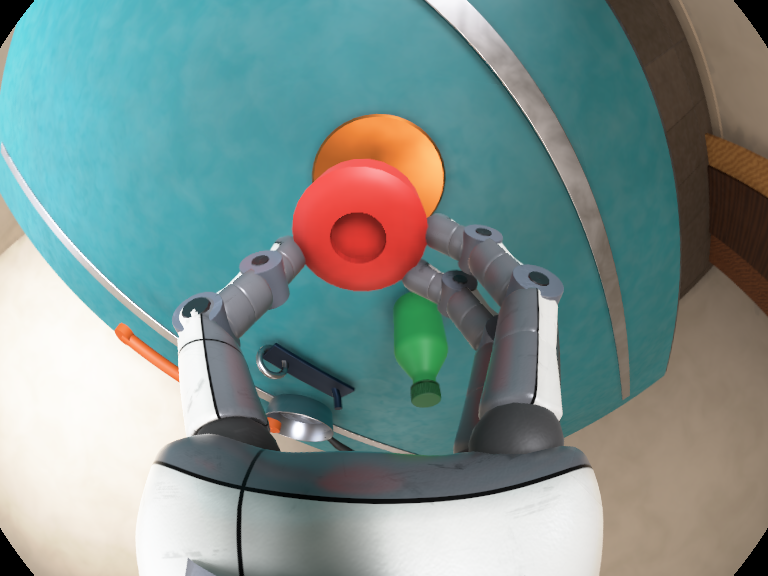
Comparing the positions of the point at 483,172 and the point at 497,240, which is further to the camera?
the point at 483,172

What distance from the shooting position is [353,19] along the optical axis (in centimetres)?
17.1

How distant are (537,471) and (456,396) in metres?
0.570

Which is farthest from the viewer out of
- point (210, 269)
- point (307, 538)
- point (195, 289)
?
point (195, 289)

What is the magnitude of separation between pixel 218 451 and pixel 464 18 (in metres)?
0.331

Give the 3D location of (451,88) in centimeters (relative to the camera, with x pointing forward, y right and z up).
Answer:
(21.5, 6.7, 19.8)

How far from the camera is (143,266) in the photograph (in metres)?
0.343

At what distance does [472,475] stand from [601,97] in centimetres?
38.7

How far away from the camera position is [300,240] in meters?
0.115

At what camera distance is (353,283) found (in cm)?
12.6

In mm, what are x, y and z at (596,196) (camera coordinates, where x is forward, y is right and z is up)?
(271, 282, 121)

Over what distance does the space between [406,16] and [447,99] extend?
9.9 cm

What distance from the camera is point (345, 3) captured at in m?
0.158

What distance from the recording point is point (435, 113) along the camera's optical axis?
0.763ft

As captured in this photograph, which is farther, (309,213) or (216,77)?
(216,77)

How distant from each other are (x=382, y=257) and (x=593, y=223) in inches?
13.51

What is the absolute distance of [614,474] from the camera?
1215mm

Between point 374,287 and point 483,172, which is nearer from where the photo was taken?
point 374,287

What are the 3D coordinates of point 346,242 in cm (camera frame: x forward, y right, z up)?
(11.8, -1.6, 2.0)

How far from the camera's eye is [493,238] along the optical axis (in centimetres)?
9.7

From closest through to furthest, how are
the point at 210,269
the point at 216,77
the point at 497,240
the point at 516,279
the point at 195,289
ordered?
the point at 516,279, the point at 497,240, the point at 216,77, the point at 210,269, the point at 195,289

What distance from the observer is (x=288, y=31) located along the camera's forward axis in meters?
0.174

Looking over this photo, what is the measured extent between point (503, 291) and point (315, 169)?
0.246 meters
